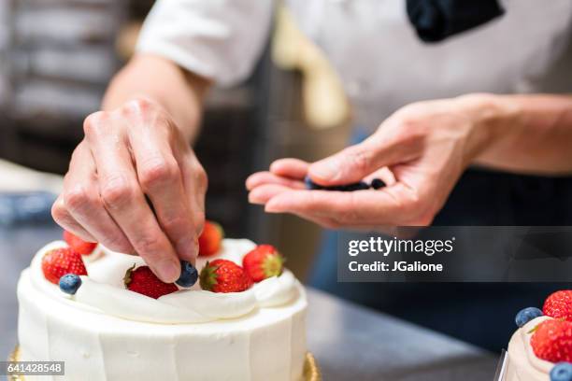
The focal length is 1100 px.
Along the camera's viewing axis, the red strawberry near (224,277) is 59.5 cm out.
